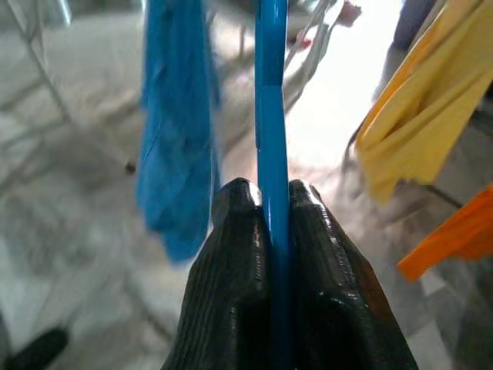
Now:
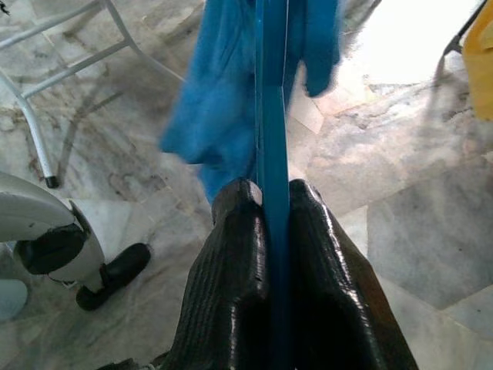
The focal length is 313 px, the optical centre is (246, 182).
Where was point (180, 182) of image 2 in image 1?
[109, 257]
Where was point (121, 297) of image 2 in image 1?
out of view
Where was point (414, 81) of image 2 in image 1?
[326, 165]
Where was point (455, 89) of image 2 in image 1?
[358, 173]
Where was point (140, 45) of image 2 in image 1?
[80, 123]
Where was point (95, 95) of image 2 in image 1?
[25, 168]
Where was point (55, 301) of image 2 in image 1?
out of view
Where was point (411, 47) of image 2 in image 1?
[323, 138]
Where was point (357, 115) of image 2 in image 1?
hidden
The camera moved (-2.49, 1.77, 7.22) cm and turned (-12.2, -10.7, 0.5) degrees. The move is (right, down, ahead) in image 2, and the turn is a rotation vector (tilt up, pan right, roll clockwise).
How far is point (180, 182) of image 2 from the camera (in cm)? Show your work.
Same point in image 1: (109, 257)
Lens distortion: small
Corrected for the turn = (109, 257) rotated by (12.2, 10.7, -0.5) degrees = (177, 187)
Shift in y = 187 - 182 = 5 px, too small to triangulate
Estimated depth ≈ 84.8 cm
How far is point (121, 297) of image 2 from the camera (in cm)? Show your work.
Same point in image 1: out of view, so can't triangulate
Estimated depth ≈ 72.6 cm
